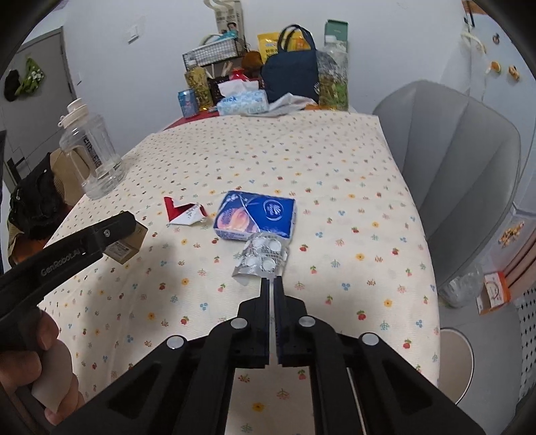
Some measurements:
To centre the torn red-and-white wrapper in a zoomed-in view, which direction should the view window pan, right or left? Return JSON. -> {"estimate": "left"}
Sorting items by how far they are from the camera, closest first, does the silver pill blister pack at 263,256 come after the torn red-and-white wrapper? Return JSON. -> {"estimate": "no"}
